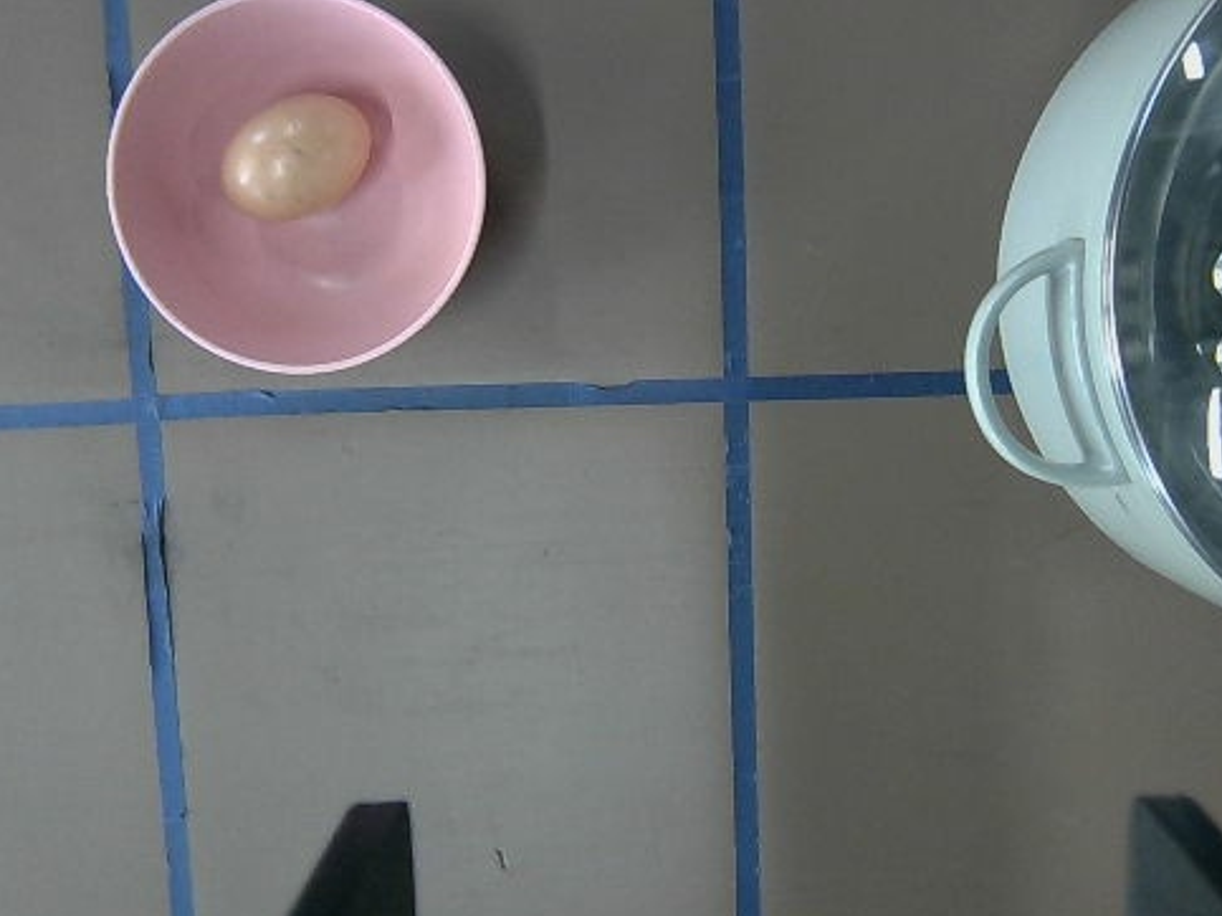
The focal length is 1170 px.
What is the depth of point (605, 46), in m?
0.46
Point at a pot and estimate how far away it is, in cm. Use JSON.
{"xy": [1071, 226], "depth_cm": 34.8}
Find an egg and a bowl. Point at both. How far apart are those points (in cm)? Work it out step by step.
Egg: pixel (299, 150), depth ≈ 43.8 cm
Bowl: pixel (350, 302), depth ≈ 45.5 cm
Difference in the image plane ≈ 5.7 cm
Depth difference = 45.5 − 43.8 = 1.7 cm
Total distance = √(difference in the image plane² + depth difference²) = √(5.7² + 1.7²) = 5.9 cm
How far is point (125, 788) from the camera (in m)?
0.49
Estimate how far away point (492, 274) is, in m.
0.47
